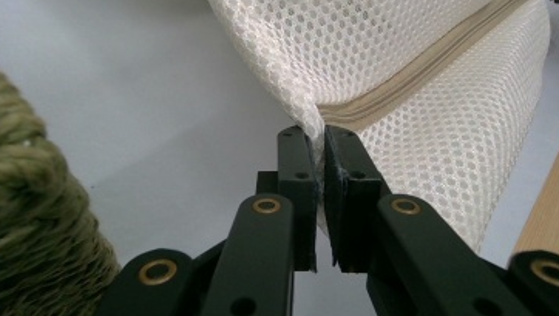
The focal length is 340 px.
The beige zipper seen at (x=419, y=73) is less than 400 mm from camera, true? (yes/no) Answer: Yes.
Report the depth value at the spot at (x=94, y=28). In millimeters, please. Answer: 189 mm.
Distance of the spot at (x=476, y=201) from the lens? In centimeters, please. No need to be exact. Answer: 15 cm.
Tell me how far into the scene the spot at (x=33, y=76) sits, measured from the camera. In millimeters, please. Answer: 168 mm.
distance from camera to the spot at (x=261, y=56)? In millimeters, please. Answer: 121 mm.
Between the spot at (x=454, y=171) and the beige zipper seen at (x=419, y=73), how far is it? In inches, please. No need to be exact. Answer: 3 in.
